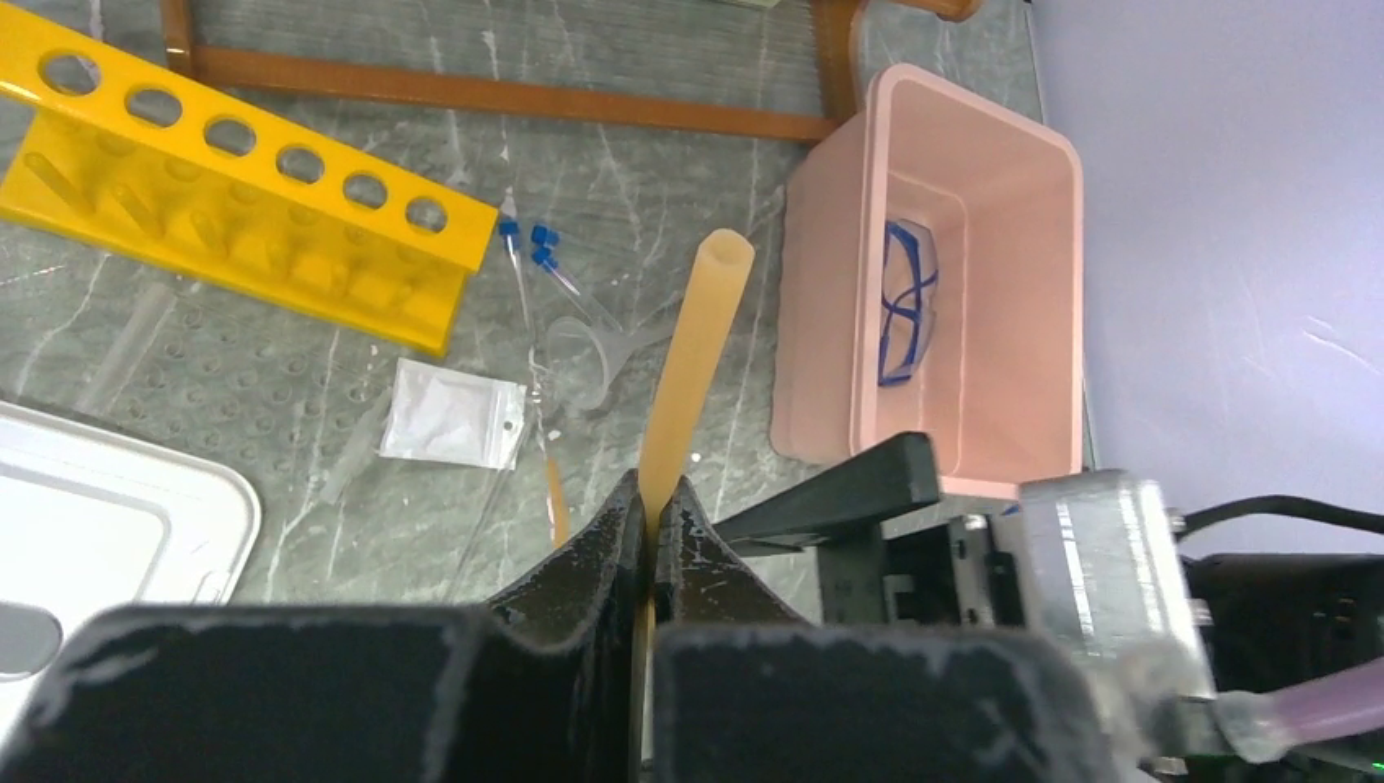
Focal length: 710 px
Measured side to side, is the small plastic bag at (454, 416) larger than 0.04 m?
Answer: Yes
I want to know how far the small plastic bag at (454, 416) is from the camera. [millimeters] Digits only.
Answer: 449
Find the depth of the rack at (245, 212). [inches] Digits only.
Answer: 16.0
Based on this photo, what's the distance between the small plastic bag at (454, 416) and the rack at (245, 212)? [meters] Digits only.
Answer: 0.167
